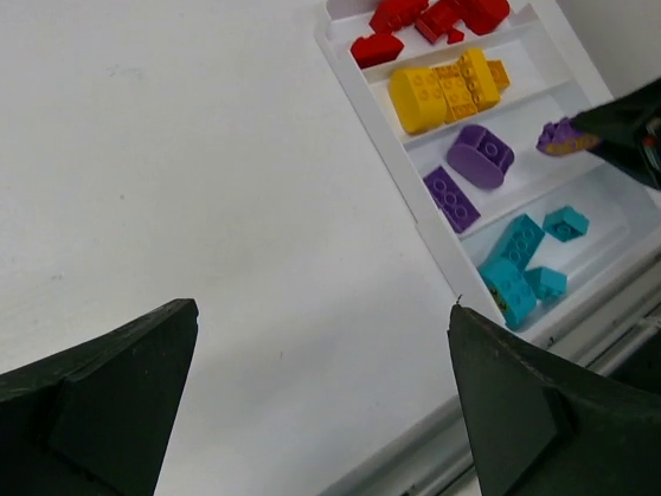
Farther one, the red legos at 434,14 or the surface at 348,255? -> The red legos at 434,14
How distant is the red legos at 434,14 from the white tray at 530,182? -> 21.1 cm
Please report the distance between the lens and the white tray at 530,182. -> 50.9 cm
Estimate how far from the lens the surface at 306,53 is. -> 46.6 cm
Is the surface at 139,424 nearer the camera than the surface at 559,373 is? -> No
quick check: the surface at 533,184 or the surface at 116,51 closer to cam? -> The surface at 116,51
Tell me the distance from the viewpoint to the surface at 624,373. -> 47.5 cm
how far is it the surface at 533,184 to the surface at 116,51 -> 43.3 cm
